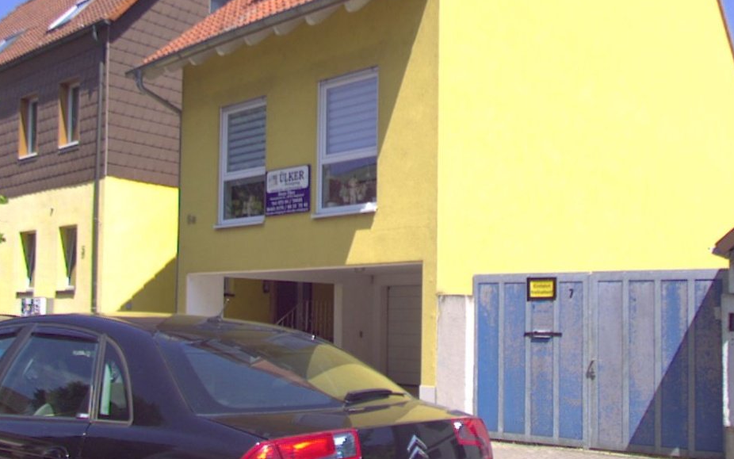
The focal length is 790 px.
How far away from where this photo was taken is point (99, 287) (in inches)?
604

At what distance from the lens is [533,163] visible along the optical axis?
12083 millimetres

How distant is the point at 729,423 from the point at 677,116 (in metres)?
9.94

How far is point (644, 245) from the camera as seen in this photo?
1519 centimetres

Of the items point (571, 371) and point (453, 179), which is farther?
point (453, 179)

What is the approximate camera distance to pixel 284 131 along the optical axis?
12.2m

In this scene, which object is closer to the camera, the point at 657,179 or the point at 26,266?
the point at 657,179

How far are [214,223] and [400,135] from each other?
404cm

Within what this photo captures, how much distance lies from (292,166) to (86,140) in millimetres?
6068

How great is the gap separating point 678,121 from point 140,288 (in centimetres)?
1163

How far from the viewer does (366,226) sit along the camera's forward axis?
1095 centimetres

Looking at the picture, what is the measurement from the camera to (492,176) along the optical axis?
11.2 metres

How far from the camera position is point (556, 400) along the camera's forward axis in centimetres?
935

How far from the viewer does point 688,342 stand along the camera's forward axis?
8.62 meters

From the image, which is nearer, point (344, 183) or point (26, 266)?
point (344, 183)

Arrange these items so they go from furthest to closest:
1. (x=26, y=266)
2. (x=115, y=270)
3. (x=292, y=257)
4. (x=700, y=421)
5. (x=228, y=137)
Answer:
(x=26, y=266)
(x=115, y=270)
(x=228, y=137)
(x=292, y=257)
(x=700, y=421)

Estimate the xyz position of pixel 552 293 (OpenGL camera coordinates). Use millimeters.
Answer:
(2205, -746, -9466)

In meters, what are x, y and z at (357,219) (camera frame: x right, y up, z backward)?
(-0.13, 0.12, -11.02)

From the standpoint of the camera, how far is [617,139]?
14.5 metres

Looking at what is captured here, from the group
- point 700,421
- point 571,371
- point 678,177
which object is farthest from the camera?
point 678,177

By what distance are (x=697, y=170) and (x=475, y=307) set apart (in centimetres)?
986

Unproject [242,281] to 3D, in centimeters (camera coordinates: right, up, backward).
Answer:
(-230, -94, -1455)

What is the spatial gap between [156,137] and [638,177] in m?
9.63
